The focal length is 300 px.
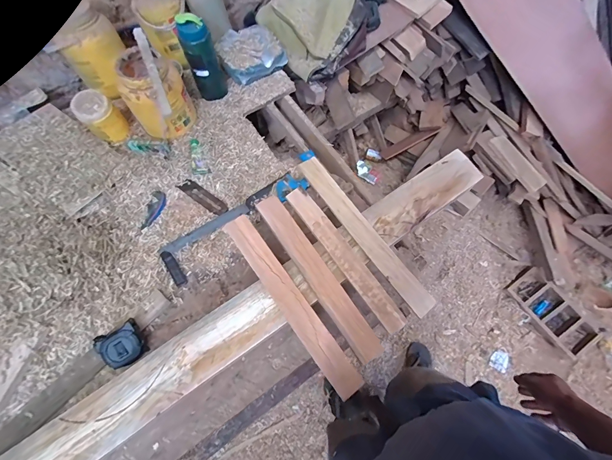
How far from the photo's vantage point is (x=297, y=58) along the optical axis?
1.073m

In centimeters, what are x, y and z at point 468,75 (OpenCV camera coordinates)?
(81.3, -77.3, 150.0)

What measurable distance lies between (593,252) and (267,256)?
1673 millimetres

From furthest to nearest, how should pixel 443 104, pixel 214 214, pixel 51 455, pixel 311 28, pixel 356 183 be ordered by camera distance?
pixel 443 104 → pixel 311 28 → pixel 356 183 → pixel 214 214 → pixel 51 455

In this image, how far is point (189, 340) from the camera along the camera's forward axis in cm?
61.4

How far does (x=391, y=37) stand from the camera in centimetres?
123.5

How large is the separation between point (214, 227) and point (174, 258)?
0.414ft

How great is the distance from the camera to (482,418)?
349 mm

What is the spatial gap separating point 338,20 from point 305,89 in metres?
0.238

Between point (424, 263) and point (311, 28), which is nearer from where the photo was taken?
point (424, 263)

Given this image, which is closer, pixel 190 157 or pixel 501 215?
pixel 190 157

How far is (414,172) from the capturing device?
4.767 ft

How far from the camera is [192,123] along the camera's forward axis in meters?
0.919

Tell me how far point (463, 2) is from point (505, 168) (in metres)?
0.690

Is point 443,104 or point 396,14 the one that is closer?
point 396,14

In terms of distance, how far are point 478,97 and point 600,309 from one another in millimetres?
1127

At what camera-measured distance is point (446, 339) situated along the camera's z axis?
54.18 inches

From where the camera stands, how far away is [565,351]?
51.47 inches

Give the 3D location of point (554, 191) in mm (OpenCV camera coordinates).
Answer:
(1124, -173, 1356)

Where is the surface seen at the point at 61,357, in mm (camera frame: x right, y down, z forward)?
(-556, 289, 682)

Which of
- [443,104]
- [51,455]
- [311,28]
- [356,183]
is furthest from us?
[443,104]

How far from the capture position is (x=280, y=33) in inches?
43.02

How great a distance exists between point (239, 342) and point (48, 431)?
0.378 meters
